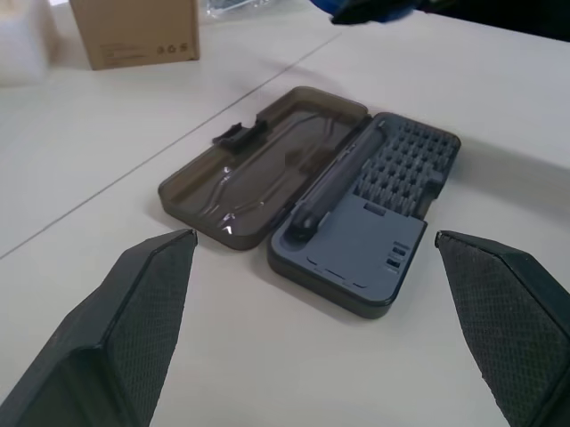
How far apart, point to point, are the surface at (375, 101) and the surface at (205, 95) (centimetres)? 18.2 cm.
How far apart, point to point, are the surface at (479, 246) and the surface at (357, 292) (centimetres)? 11.6 cm.
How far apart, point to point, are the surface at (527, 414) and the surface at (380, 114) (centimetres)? 29.8 cm.
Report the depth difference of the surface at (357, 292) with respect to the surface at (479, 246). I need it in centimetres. 11.0 cm.
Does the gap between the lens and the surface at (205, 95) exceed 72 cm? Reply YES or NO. NO.
